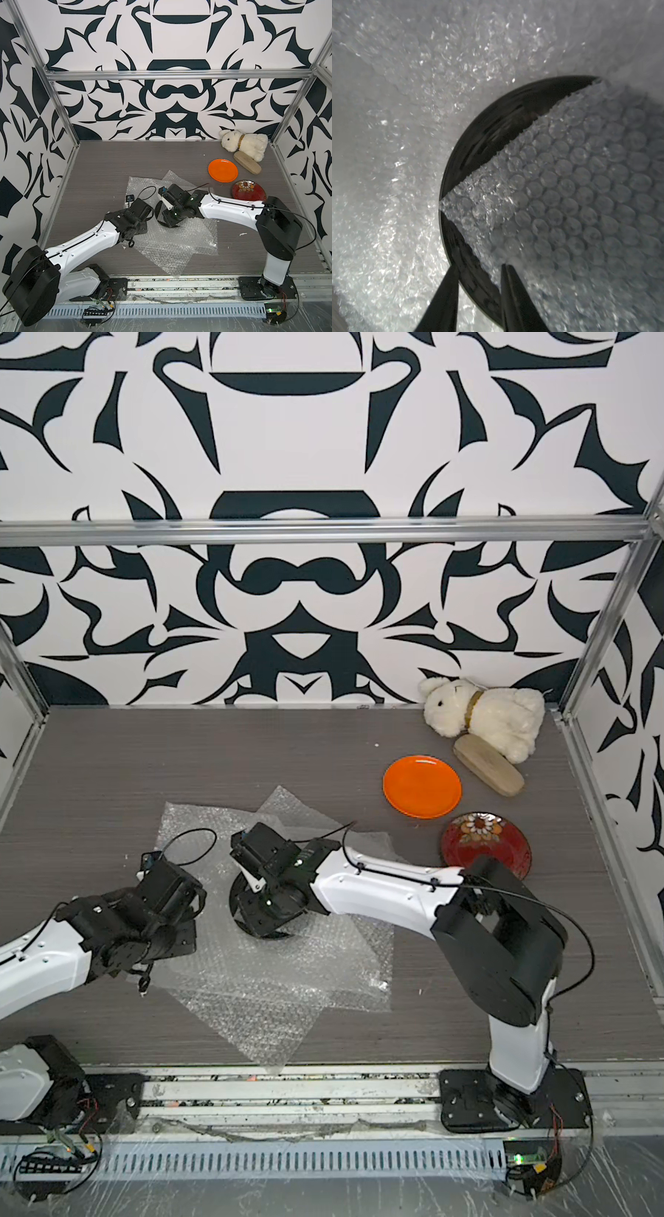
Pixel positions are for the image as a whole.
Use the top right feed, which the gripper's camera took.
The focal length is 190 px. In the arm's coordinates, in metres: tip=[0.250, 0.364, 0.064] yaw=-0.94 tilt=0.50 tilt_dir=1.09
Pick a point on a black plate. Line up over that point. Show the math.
Black plate: pixel (487, 138)
Spot straight below the gripper: (494, 259)
Offset right in the image ≈ -0.008 m
Offset up in the image ≈ 0.068 m
Image right, in the arm's axes = (cos(yaw), sin(yaw)) = (cos(-0.94), sin(-0.94)) = (0.590, -0.808)
Image up, in the arm's axes = (-sin(yaw), cos(yaw)) = (0.808, 0.590)
Move = offset right * image right + offset up * image up = -0.008 * (0.590, -0.808) + 0.068 * (0.808, 0.590) = (0.050, 0.047) m
Goal = tip + move = (0.250, 0.364) + (0.050, 0.047) = (0.300, 0.411) m
Length of the move = sqrt(0.050^2 + 0.047^2) = 0.069 m
Lined up before moving (within 0.02 m)? 0.069 >= 0.02, so no
